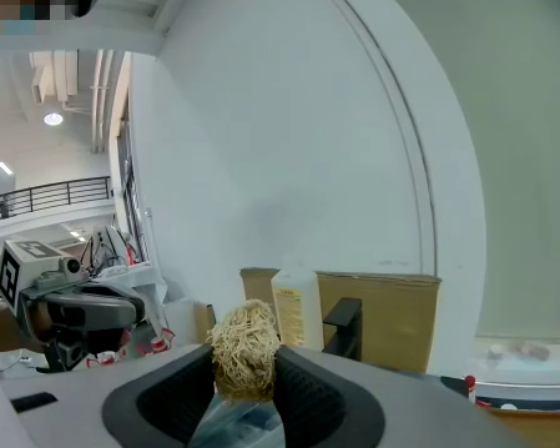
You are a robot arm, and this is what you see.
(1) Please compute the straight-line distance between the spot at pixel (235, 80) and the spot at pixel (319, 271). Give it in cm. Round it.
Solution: 74 centimetres
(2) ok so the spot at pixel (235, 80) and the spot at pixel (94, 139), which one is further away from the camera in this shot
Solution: the spot at pixel (94, 139)
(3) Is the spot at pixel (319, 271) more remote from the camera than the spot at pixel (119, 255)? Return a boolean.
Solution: false
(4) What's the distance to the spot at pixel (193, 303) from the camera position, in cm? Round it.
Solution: 102 centimetres
